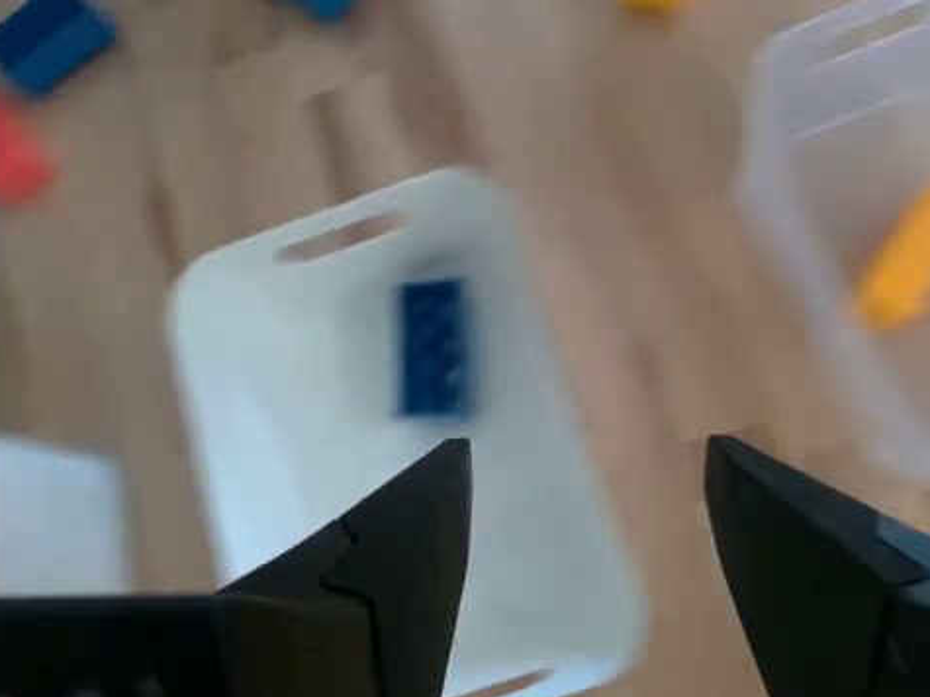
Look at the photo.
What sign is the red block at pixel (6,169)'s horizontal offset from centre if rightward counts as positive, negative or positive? negative
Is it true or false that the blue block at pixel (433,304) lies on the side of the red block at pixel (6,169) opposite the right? false
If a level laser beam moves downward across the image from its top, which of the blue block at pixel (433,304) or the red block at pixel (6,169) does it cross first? the red block
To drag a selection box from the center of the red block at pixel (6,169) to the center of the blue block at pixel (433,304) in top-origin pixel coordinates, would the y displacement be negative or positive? positive
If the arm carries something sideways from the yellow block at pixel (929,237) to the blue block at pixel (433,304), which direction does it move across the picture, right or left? left
